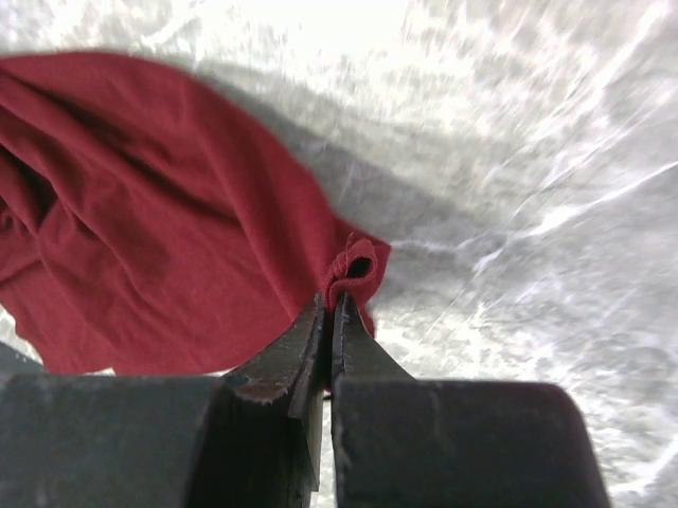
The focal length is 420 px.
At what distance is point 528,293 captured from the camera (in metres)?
0.244

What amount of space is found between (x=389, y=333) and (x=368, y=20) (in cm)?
19.4

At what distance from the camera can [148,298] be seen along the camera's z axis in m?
0.341

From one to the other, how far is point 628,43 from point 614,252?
0.101 metres

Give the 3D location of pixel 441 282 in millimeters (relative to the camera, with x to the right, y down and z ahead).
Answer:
(59, 19, 261)

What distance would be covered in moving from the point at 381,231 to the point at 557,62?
128 millimetres

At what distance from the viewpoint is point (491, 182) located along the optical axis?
0.745 ft

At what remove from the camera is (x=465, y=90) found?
214mm

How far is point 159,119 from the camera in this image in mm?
267

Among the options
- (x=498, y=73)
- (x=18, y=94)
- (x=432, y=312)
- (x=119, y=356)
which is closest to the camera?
(x=498, y=73)

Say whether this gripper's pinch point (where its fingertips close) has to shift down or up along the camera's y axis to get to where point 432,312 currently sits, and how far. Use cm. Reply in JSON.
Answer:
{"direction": "down", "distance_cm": 2.1}

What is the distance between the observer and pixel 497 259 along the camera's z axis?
0.243m

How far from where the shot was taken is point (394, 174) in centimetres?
24.4

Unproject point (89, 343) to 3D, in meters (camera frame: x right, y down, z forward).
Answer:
(-0.258, 0.092, 0.413)

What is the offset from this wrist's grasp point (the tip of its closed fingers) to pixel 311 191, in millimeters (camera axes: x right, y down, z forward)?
(-16, -54, 97)

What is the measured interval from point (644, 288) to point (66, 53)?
389 millimetres

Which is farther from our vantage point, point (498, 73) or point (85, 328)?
point (85, 328)

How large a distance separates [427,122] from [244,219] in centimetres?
12.1

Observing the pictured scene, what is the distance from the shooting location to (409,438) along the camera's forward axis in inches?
1.21

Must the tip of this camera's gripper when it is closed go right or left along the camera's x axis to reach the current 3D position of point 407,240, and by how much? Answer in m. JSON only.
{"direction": "right", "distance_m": 0.042}

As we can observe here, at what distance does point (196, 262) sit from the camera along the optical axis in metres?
0.314

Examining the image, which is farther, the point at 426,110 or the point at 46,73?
the point at 46,73

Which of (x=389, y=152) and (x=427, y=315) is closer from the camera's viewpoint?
(x=389, y=152)

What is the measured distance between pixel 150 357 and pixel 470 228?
304mm

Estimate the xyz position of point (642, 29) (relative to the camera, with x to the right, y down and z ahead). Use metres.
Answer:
(0.129, -0.097, 0.180)

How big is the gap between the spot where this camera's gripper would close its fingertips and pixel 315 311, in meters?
0.027

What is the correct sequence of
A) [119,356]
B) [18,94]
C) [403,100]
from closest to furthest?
[403,100] → [18,94] → [119,356]
